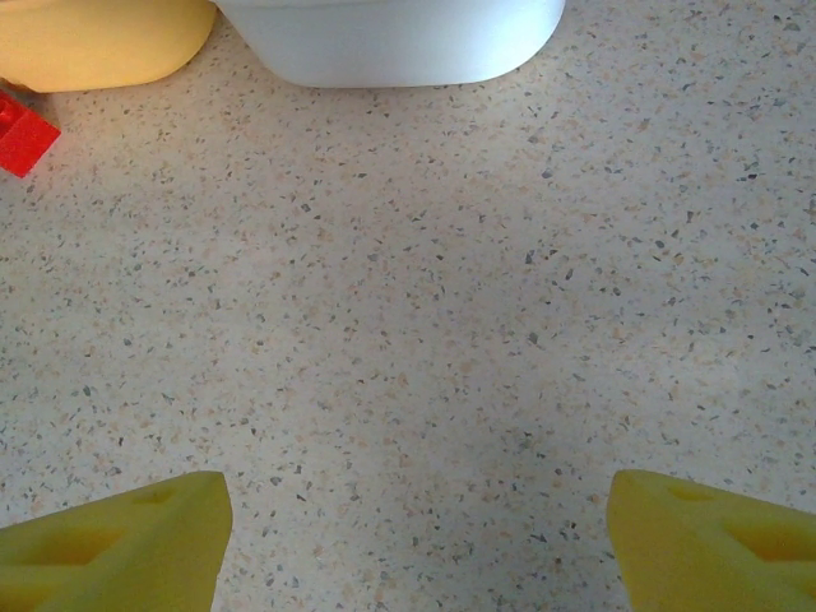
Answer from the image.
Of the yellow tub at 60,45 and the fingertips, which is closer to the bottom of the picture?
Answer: the fingertips
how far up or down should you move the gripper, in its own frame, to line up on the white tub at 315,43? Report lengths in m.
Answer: up: 0.080 m
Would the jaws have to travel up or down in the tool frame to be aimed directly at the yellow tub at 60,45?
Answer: up
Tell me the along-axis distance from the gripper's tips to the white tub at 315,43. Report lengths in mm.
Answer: 149 mm
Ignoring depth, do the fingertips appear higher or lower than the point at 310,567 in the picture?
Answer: higher
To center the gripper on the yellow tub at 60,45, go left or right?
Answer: left
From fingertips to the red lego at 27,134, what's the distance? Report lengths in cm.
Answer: 27.7 cm
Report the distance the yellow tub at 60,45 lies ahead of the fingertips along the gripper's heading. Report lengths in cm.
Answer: 16.7 cm
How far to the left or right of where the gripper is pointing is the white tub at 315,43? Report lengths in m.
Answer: left: 0.039 m
